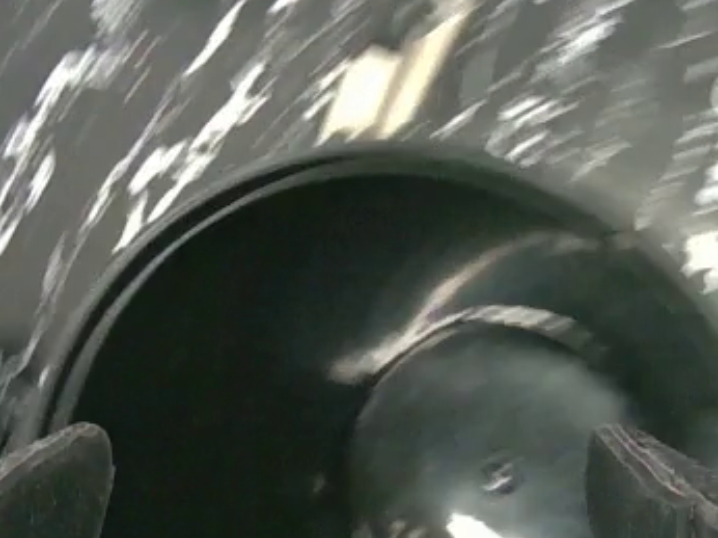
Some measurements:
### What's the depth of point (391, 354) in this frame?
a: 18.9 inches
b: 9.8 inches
a: 18.9 inches

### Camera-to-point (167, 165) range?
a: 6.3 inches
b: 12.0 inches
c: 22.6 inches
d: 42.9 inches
c: 22.6 inches

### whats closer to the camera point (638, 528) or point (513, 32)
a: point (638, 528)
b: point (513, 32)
a: point (638, 528)

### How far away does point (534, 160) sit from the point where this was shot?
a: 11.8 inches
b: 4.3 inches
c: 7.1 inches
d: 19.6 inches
d: 19.6 inches

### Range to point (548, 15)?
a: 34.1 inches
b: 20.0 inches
b: 20.0 inches

